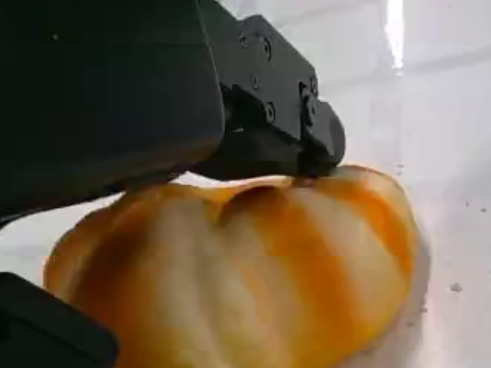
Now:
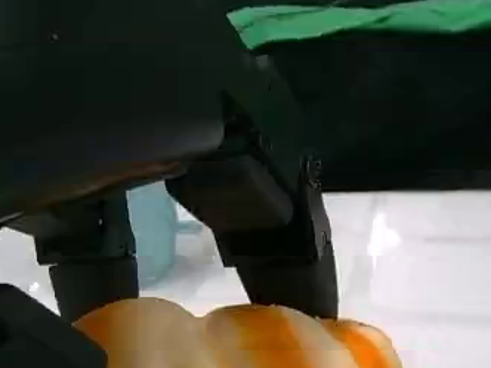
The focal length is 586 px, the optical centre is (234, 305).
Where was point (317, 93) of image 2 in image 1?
out of view
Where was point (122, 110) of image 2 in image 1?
on the gripper
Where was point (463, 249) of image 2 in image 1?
out of view
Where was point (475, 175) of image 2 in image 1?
out of view
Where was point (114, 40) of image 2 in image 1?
on the gripper
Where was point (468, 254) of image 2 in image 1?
out of view
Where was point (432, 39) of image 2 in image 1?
out of view
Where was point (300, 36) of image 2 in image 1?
out of view
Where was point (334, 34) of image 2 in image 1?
out of view
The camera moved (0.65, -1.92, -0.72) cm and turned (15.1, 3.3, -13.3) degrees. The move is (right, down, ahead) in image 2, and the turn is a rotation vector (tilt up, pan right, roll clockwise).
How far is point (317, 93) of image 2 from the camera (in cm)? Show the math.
Match in image 1: out of view, so can't triangulate
Estimated depth: about 56.9 cm
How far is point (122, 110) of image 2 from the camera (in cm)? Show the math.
Match in image 1: it moves with the camera, so can't triangulate
Estimated depth: about 7.4 cm
